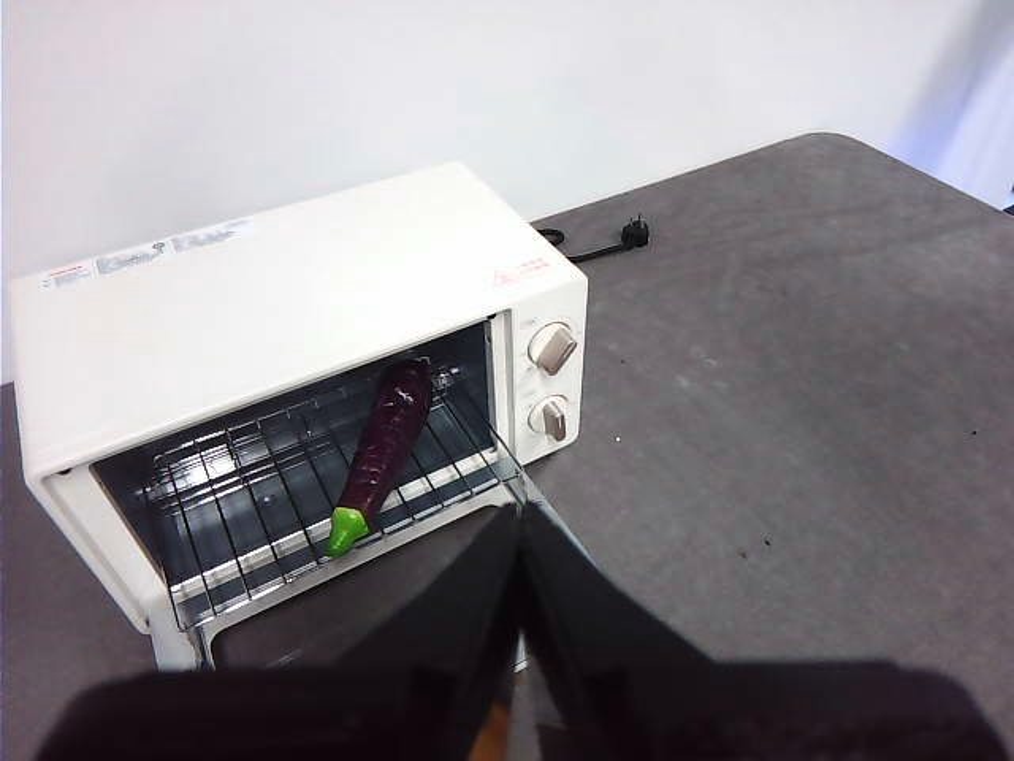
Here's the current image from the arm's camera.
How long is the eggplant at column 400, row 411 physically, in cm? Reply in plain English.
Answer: From one end to the other, the eggplant at column 400, row 411 is roughly 15.4 centimetres.
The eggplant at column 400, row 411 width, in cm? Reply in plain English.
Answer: A grasp on the eggplant at column 400, row 411 requires a jaw opening of about 3.5 centimetres.
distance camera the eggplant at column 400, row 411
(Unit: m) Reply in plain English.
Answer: The camera sees the eggplant at column 400, row 411 at a depth of 0.529 metres.
